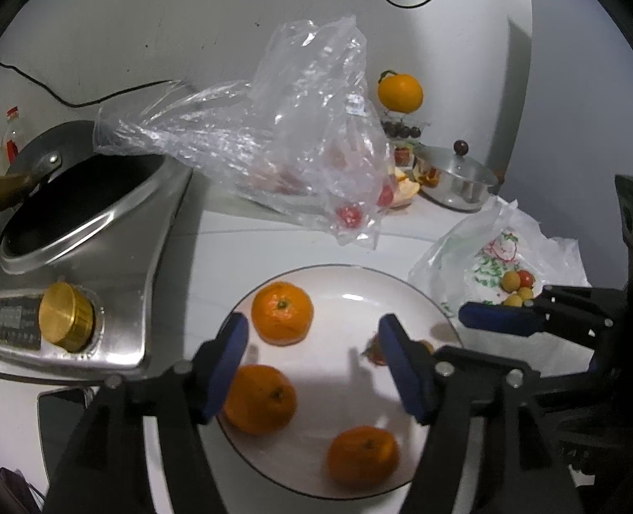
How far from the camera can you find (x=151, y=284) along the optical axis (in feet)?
0.432

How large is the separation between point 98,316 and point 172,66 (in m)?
0.489

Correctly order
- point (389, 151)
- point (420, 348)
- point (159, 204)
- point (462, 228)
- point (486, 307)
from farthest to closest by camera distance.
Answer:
point (389, 151) → point (462, 228) → point (159, 204) → point (486, 307) → point (420, 348)

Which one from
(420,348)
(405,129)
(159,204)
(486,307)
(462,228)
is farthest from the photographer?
(405,129)

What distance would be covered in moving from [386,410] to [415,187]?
31.4 cm

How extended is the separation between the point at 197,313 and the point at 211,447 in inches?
4.71

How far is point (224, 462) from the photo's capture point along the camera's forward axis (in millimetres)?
117

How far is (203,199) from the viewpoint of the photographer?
13.93 inches

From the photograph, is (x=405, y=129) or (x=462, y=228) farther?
(x=405, y=129)

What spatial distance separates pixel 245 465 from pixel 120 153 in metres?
0.340

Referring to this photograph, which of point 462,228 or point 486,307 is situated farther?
point 462,228

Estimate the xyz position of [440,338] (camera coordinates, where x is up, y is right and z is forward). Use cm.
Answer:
(-6.3, 9.6, 17.4)

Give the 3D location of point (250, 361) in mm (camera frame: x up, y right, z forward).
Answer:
(-75, -47, 166)

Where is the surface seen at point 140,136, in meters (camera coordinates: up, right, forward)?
(0.142, -0.207, 0.221)

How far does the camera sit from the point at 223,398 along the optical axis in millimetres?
78

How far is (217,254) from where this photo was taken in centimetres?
26.7

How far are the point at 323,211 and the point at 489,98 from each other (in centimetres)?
81.4

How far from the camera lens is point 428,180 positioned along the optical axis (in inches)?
14.93

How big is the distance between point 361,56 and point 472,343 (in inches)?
13.97

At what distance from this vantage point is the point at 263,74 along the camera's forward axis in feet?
0.582

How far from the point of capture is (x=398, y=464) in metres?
0.100

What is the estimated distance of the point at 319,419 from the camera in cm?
14.3
